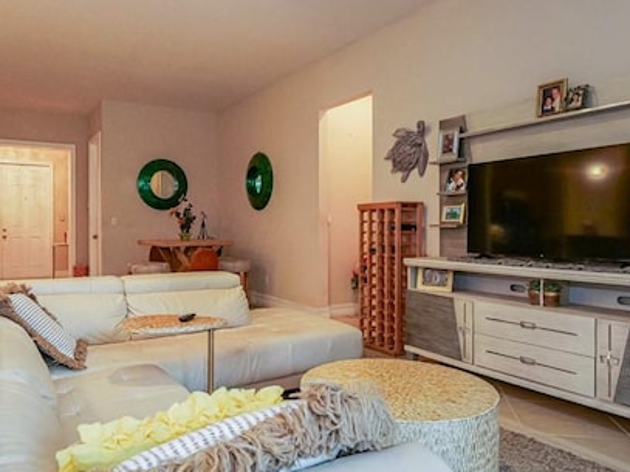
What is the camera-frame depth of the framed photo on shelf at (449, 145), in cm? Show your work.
Edge pixels: (452, 128), (449, 161)
True size across the view ≈ 24.5 cm
Apparent size = √((452 - 449)² + (161 - 128)²) = 33 px
Focal length ≈ 500 px
Depth = focal length · true size / apparent size = 500 · 24.5 / 33 = 371.2 cm
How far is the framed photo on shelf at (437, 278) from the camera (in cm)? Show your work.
Edge pixels: (416, 278), (453, 281)
True size across the view ≈ 26.5 cm
Apparent size = √((453 - 416)² + (281 - 278)²) = 37 px
Depth = focal length · true size / apparent size = 500 · 26.5 / 37 = 358.1 cm
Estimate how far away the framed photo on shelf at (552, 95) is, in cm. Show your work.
Edge pixels: (552, 81), (552, 115)
True size across the view ≈ 20.7 cm
Apparent size = 115 - 81 = 34 px
Depth = focal length · true size / apparent size = 500 · 20.7 / 34 = 304.4 cm
